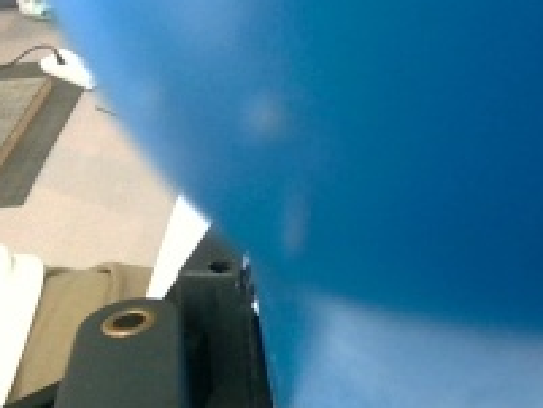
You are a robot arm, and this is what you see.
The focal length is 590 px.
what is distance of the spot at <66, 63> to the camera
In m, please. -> It's 1.81 metres away.
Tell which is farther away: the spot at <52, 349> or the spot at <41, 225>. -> The spot at <41, 225> is deeper.
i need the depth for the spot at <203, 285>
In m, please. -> About 0.08 metres from the camera.
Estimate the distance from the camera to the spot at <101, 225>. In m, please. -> Estimated at 1.33 metres.
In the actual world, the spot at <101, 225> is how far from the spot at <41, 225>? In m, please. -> Looks like 0.13 metres.
